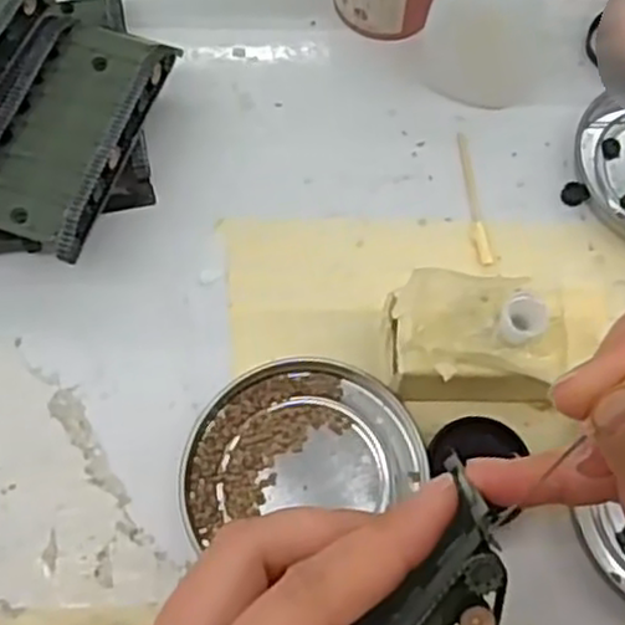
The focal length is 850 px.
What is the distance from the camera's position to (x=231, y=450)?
0.291 m

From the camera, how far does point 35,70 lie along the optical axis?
305mm

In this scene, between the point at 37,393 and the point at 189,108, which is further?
the point at 189,108

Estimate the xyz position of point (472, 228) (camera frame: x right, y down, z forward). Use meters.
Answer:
(0.062, -0.033, 0.323)

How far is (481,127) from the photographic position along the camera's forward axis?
34.0cm

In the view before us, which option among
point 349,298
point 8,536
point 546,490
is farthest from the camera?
point 349,298

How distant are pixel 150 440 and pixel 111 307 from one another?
0.170ft

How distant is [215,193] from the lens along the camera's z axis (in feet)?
1.081

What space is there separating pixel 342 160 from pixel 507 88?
0.234ft

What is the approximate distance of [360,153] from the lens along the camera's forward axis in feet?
1.108

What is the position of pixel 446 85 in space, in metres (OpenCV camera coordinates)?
(0.054, -0.092, 0.336)

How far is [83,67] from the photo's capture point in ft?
1.022

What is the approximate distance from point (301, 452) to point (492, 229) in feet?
0.368

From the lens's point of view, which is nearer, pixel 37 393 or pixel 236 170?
pixel 37 393

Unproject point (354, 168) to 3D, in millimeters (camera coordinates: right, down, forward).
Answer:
(17, -57, 335)

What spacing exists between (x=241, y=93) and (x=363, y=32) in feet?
0.194

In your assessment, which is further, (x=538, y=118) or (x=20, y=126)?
(x=538, y=118)

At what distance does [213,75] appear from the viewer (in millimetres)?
349

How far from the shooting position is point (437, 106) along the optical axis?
0.343m

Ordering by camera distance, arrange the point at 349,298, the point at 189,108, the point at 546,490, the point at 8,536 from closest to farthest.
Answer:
1. the point at 546,490
2. the point at 8,536
3. the point at 349,298
4. the point at 189,108

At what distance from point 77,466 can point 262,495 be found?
0.063 m

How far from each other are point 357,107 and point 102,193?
11.2 centimetres

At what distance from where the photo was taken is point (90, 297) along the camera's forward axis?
0.312 meters
